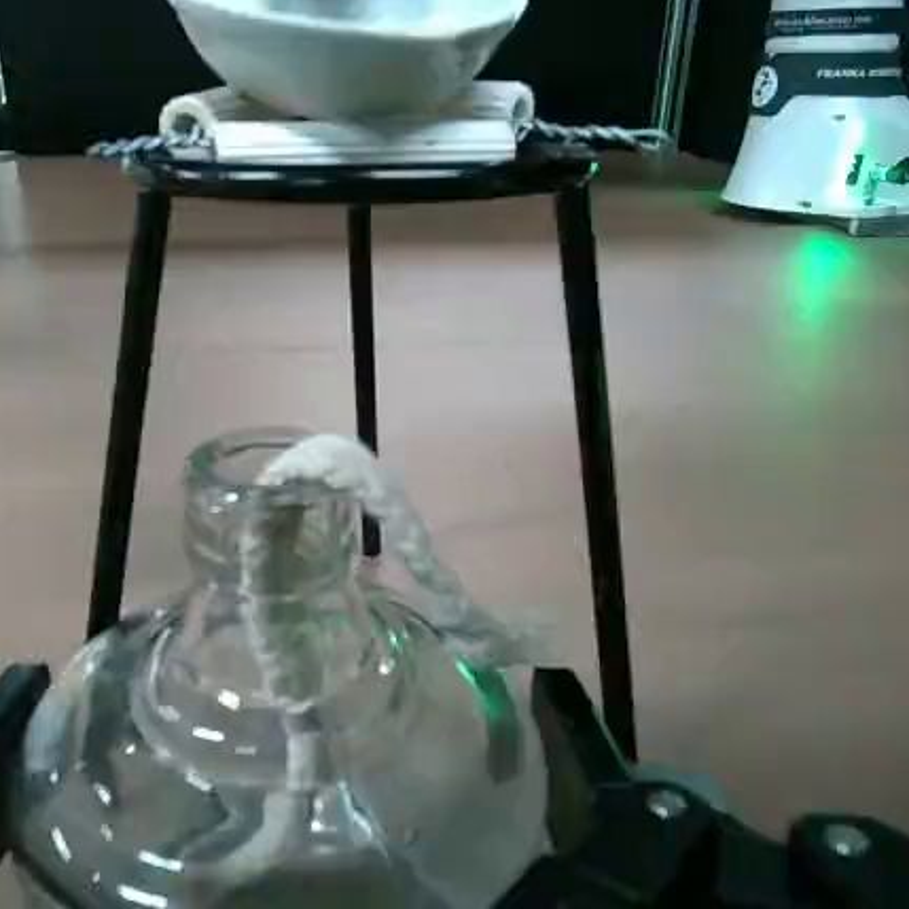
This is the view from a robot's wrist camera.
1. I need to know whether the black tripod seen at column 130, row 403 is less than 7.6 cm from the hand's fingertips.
yes
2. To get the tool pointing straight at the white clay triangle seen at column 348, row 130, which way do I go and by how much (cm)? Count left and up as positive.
(-1.0, 9.7)
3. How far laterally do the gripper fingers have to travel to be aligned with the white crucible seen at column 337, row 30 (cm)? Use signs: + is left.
-0.8
